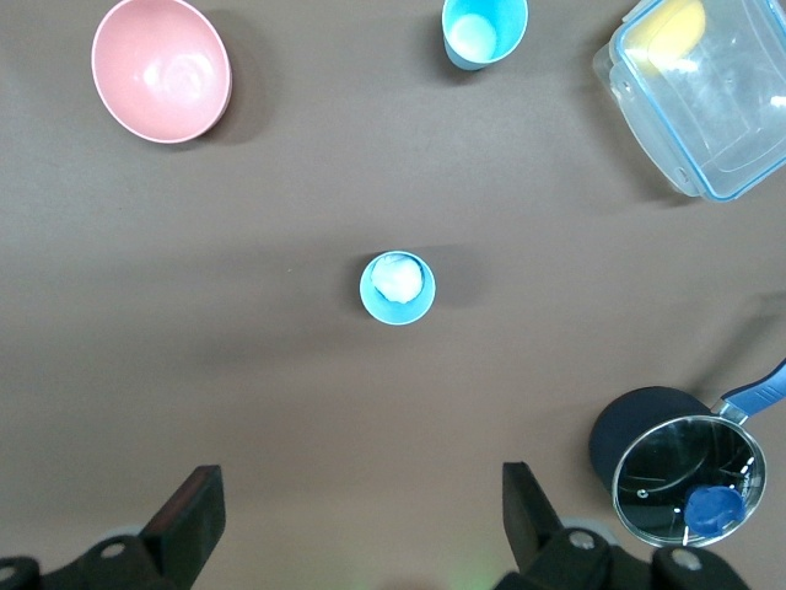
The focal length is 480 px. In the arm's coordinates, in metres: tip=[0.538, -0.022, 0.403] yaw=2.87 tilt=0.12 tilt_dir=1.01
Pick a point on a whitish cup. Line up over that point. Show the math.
Whitish cup: pixel (397, 287)
Going straight down, the gripper lands at: (394, 271)
Gap right in the image ≈ 0.003 m
Gap up in the image ≈ -0.018 m
Image right, in the arm's axes = (cos(yaw), sin(yaw)) = (cos(2.87), sin(2.87)) = (-0.963, 0.268)
Image up, in the arm's axes = (-sin(yaw), cos(yaw)) = (-0.268, -0.963)
Move = gap right · image right + gap up · image up = 0.003 · (-0.963, 0.268) + (-0.018) · (-0.268, -0.963) = (0.002, 0.018) m
Goal = tip + move = (0.538, -0.022) + (0.002, 0.018) = (0.540, -0.004) m
Length of the move = √(0.002² + 0.018²) = 0.018 m
Lined up already (within 0.02 m)? 0.018 < 0.02, so yes
